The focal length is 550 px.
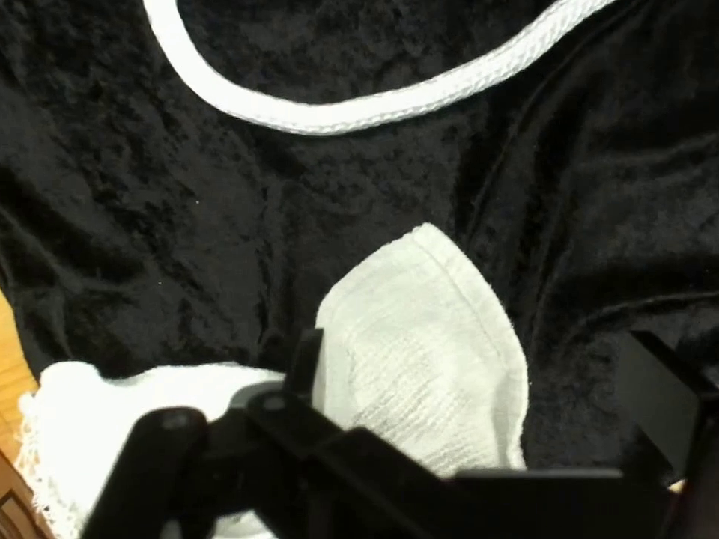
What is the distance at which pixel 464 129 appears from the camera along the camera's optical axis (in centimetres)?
24.5

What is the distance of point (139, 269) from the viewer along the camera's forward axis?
0.271 m

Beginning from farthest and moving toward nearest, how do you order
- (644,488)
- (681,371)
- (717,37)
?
(717,37), (681,371), (644,488)

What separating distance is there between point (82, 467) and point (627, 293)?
28.4cm

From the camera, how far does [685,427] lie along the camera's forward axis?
4.98 inches

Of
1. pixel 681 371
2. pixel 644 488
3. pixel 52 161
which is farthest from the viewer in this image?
pixel 52 161

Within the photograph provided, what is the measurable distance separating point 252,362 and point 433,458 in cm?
10.2

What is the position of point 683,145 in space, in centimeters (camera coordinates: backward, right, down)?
(-24.7, 14.7, -5.6)

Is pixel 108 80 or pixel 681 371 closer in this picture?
pixel 681 371

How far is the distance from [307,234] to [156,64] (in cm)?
10.3

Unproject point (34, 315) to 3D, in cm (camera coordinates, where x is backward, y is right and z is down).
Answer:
(-28.3, -16.5, 2.3)

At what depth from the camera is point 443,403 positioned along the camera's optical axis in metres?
0.268

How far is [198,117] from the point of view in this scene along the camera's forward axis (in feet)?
0.839

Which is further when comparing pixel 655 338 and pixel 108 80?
pixel 108 80

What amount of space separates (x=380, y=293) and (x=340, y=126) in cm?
7.9

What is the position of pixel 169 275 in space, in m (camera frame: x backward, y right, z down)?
(-0.270, -0.093, 0.003)

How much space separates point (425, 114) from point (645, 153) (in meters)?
0.102

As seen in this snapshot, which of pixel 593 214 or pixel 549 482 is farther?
pixel 593 214

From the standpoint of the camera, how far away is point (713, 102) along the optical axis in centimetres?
24.2

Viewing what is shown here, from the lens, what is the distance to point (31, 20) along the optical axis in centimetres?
25.3

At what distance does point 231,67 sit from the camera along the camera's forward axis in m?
0.252

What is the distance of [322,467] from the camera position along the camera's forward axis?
3.53 inches

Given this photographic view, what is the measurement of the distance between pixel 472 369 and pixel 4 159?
0.805ft
